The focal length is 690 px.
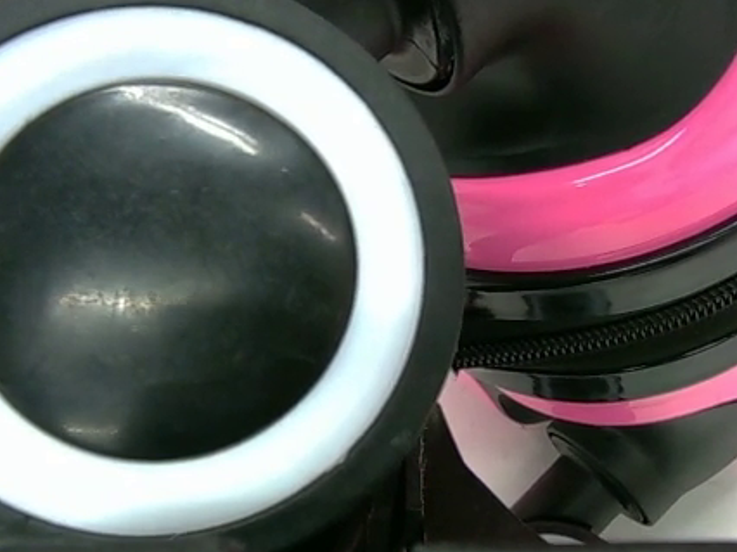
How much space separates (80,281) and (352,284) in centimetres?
2.7

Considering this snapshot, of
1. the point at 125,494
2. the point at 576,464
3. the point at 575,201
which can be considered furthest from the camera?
the point at 576,464

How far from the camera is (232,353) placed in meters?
0.07

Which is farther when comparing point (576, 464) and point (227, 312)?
point (576, 464)

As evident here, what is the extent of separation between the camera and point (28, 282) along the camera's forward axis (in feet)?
0.23

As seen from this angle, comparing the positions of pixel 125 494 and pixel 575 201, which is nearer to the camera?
pixel 125 494

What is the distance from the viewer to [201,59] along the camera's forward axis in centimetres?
7.4

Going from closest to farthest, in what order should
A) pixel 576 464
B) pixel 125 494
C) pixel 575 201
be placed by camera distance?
pixel 125 494, pixel 575 201, pixel 576 464

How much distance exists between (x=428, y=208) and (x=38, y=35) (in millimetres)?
42

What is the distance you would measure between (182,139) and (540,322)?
0.358 feet

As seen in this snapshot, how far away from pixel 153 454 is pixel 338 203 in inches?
1.22

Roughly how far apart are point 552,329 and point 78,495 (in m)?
0.12

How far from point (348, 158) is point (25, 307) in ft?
0.12

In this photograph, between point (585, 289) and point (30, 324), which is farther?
point (585, 289)

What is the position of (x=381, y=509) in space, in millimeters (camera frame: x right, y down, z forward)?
(2, 30, 86)

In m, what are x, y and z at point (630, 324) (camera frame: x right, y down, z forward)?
(0.062, 0.011, 0.157)

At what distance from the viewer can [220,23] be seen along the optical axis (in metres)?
0.07

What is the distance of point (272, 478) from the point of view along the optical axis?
6.7 centimetres

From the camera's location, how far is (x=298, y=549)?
7.0cm

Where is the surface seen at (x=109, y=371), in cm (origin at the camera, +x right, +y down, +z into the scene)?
(-2.5, 0.9, 6.9)

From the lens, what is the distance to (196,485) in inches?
2.63

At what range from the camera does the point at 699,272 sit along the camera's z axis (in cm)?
14.9

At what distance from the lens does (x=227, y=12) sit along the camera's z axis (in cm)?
7.4
